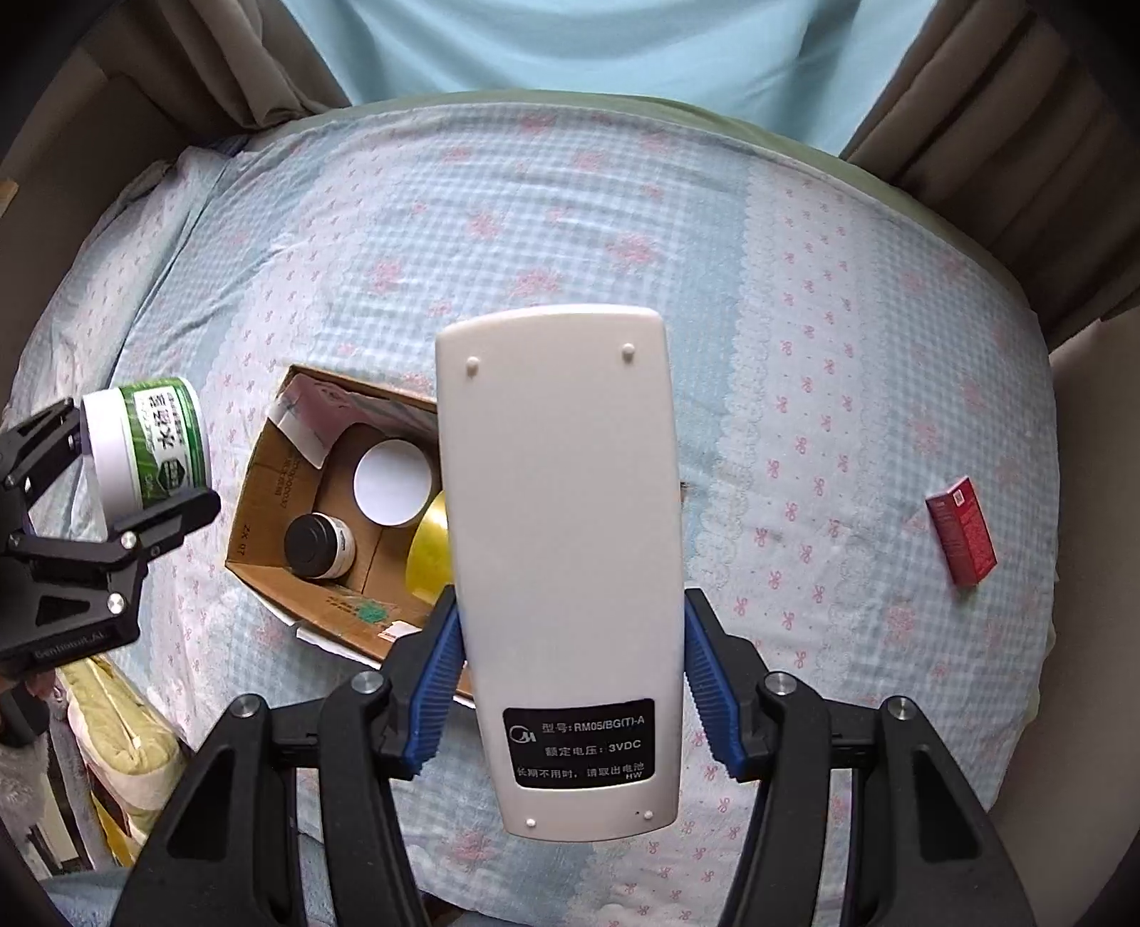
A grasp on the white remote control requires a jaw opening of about 5.3 cm.
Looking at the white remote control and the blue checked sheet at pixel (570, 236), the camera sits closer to the white remote control.
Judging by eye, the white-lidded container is 33.2 cm from the camera.
